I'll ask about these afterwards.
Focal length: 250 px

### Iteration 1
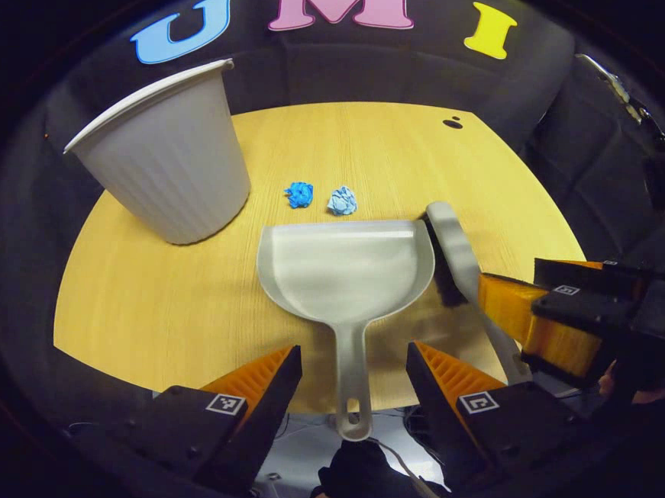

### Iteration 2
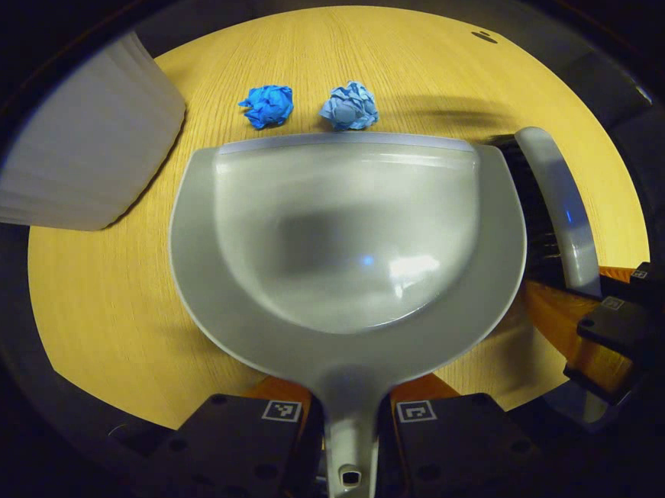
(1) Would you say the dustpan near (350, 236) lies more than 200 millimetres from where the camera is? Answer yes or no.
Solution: no
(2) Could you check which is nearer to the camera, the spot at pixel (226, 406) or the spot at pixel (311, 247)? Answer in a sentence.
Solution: In this photo, of the spot at pixel (226, 406) and the spot at pixel (311, 247), the one closer to the camera is the spot at pixel (226, 406).
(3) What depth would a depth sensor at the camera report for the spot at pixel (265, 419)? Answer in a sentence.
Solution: The distance from the camera to the spot at pixel (265, 419) is 60 millimetres.
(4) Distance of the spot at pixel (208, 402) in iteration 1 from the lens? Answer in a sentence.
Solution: Seen from the camera, the spot at pixel (208, 402) in iteration 1 lies at a depth of 67 millimetres.
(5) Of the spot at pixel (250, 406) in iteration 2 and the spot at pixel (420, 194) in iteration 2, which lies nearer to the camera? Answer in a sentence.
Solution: Weighing the spot at pixel (250, 406) in iteration 2 against the spot at pixel (420, 194) in iteration 2 for camera distance, the nearer is the spot at pixel (250, 406) in iteration 2.
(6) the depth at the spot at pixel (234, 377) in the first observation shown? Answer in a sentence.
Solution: The camera's distance to the spot at pixel (234, 377) in the first observation shown comes out to 97 millimetres.
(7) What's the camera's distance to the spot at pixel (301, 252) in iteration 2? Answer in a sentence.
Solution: As far as I can tell, the spot at pixel (301, 252) in iteration 2 is 127 millimetres from the camera.
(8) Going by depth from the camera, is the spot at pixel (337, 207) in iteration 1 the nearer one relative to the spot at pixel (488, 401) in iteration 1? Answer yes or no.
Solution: no
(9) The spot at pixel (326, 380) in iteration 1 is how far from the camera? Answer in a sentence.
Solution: The distance between the lens and the spot at pixel (326, 380) in iteration 1 is 167 millimetres.
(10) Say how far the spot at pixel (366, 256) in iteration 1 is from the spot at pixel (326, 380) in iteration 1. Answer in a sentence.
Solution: As the crow flies, the spot at pixel (366, 256) in iteration 1 to the spot at pixel (326, 380) in iteration 1 is 129 millimetres.
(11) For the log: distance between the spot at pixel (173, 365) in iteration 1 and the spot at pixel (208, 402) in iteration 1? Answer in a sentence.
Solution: The direct distance between the spot at pixel (173, 365) in iteration 1 and the spot at pixel (208, 402) in iteration 1 works out to 161 millimetres.
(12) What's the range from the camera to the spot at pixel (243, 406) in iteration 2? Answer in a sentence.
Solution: The camera is separated from the spot at pixel (243, 406) in iteration 2 by 66 millimetres.
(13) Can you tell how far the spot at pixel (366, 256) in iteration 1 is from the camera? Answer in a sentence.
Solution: The camera's distance to the spot at pixel (366, 256) in iteration 1 comes out to 223 millimetres.
